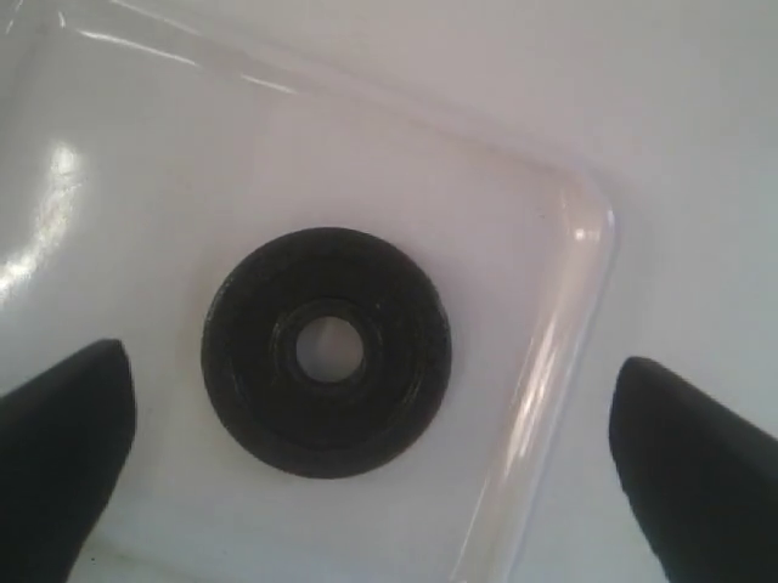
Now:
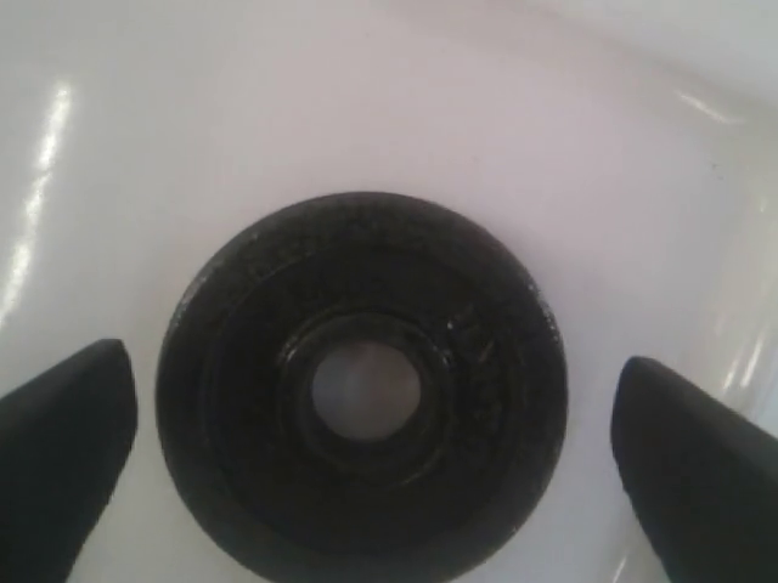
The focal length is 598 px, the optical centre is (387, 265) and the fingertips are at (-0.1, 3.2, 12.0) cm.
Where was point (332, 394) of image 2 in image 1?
[308, 350]
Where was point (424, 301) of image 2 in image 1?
[366, 295]
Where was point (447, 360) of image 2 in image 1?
[378, 327]
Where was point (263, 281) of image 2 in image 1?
[266, 280]
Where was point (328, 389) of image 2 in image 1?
[306, 346]
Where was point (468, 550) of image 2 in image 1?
[391, 443]
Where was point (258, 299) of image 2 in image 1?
[267, 292]
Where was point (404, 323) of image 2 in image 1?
[350, 304]
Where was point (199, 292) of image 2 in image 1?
[229, 287]
